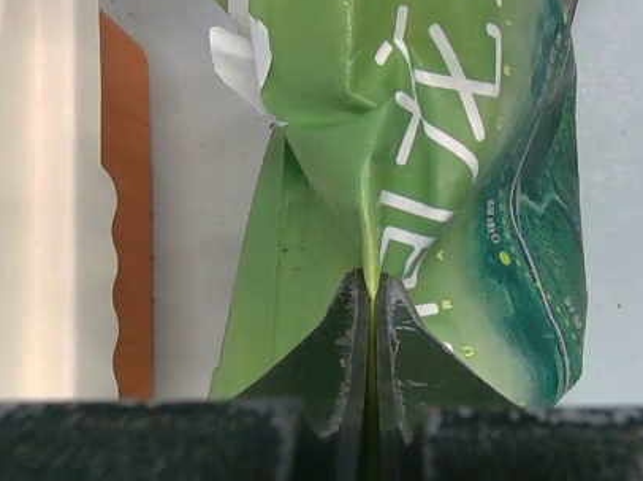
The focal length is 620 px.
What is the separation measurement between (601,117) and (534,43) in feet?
0.443

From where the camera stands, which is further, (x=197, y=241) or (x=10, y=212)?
(x=197, y=241)

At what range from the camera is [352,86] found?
150mm

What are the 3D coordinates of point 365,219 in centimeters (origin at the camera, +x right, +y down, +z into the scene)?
(1.1, -0.5, 14.8)

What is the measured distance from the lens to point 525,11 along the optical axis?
0.599 ft

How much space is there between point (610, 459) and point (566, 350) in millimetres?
192

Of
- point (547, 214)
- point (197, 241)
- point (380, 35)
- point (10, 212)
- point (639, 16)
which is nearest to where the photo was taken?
point (380, 35)

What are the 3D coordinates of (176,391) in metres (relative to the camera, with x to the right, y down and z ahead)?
(-0.085, 0.089, 0.384)

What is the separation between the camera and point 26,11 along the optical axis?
281mm

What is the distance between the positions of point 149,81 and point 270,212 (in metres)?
0.242

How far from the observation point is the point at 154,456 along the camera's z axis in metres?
0.034

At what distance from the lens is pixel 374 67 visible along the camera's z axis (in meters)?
0.152

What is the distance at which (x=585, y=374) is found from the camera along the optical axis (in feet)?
0.986

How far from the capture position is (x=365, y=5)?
0.148 meters

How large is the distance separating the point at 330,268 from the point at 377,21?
6.8cm

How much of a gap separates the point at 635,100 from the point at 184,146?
262 mm

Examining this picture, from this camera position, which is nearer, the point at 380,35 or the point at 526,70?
the point at 380,35

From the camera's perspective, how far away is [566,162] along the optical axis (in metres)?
0.242

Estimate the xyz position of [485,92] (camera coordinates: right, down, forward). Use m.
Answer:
(0.047, -0.043, 0.172)

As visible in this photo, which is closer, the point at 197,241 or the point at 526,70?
the point at 526,70

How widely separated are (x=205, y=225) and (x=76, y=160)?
11.5cm

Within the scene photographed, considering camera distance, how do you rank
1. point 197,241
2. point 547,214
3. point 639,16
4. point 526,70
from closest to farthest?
1. point 526,70
2. point 547,214
3. point 639,16
4. point 197,241

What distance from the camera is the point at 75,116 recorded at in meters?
0.276
